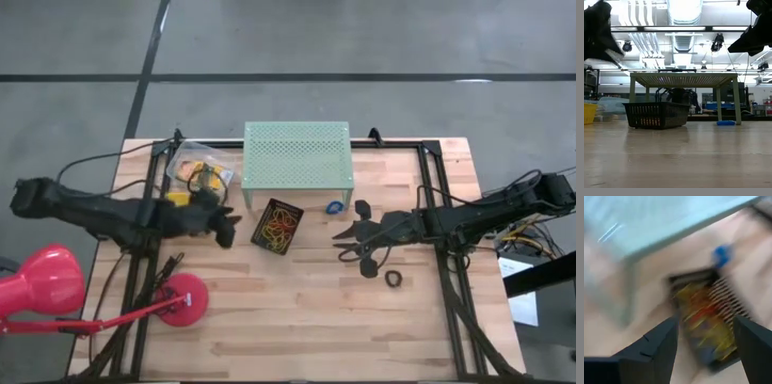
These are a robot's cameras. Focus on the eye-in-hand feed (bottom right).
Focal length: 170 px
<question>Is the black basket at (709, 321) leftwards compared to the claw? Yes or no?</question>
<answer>no</answer>
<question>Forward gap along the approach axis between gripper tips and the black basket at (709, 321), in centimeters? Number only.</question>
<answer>15.7</answer>
